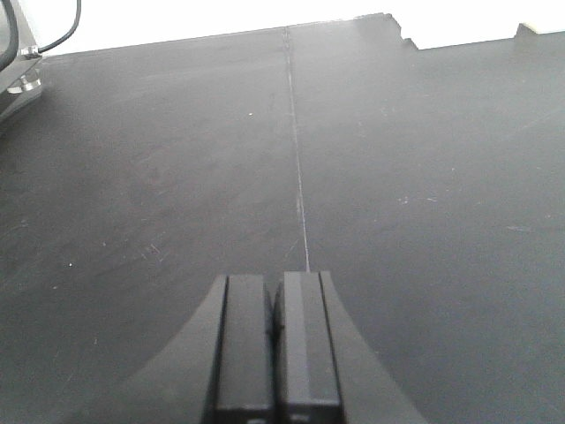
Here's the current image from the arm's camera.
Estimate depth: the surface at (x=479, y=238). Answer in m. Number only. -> 0.298
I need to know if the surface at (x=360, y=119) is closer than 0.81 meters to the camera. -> yes
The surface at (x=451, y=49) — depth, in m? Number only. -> 0.572
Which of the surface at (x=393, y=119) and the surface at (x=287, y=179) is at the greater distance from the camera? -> surface at (x=393, y=119)
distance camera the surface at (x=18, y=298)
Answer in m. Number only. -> 0.311
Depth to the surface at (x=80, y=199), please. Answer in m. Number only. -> 0.404
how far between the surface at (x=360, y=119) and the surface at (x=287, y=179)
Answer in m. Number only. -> 0.123
